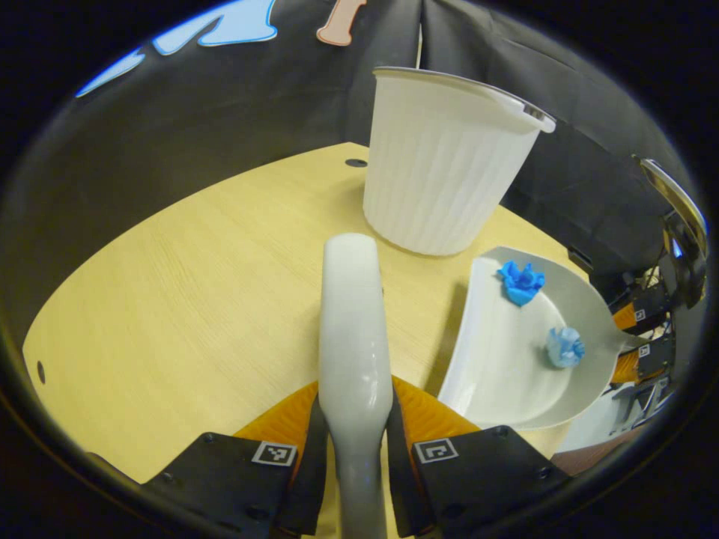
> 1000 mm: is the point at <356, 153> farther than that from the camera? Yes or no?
no
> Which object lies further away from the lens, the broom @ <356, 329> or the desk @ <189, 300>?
the desk
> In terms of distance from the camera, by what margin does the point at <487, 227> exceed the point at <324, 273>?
approximately 277 mm
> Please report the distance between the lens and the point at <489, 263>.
approximately 313 mm
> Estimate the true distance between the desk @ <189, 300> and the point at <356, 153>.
approximately 633 mm
